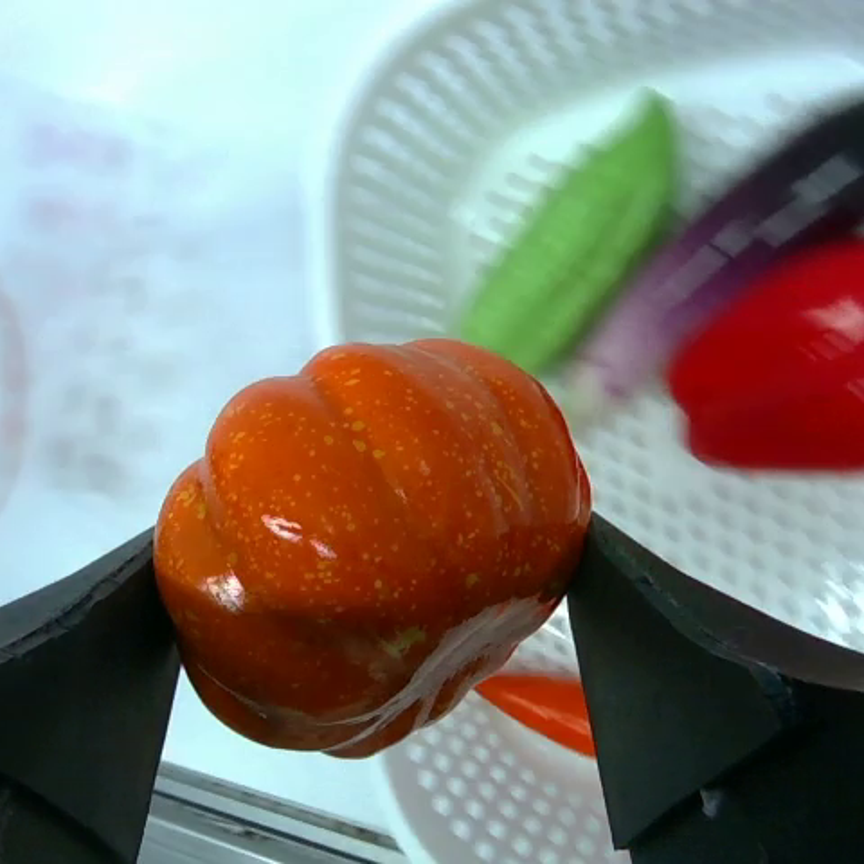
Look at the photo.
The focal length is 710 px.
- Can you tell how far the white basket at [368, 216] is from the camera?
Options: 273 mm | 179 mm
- 273 mm
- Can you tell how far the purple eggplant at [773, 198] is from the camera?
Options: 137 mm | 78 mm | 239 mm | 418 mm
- 239 mm
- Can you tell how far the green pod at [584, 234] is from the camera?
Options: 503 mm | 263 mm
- 263 mm
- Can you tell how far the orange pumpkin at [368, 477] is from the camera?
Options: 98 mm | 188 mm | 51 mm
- 98 mm
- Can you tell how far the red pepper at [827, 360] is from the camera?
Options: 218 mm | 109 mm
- 218 mm
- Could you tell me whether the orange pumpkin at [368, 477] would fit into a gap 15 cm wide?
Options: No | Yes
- Yes
